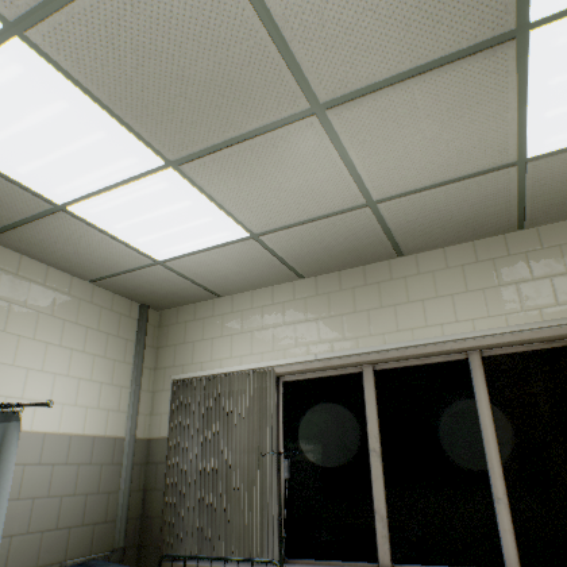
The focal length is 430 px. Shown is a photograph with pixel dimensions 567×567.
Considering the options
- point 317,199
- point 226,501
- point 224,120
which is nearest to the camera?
point 224,120

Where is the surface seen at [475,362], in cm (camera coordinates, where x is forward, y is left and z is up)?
(350, -160, -66)

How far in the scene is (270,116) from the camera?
2409 mm

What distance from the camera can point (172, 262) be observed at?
4009 millimetres

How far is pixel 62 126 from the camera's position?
2.47 m

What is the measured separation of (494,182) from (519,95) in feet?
2.51

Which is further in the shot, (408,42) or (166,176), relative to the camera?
(166,176)

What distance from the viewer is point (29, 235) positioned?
3.54 meters

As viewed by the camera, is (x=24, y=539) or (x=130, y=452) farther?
(x=130, y=452)

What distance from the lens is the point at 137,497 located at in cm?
433

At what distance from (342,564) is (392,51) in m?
3.68

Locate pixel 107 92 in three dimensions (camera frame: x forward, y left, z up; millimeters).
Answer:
(2260, 881, 958)

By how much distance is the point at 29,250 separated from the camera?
3.76m

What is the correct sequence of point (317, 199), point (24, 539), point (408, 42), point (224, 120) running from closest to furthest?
1. point (408, 42)
2. point (224, 120)
3. point (317, 199)
4. point (24, 539)

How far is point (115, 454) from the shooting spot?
13.8 ft

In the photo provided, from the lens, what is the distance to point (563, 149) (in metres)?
2.67

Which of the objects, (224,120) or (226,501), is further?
(226,501)

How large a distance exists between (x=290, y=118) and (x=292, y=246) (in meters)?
1.45

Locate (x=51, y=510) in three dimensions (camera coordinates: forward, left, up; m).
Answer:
(3.56, 1.89, -1.87)

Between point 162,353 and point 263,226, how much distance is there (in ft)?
7.53

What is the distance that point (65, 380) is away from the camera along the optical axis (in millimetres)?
3925

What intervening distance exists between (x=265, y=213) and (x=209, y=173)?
0.59 m

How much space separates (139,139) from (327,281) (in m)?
2.27
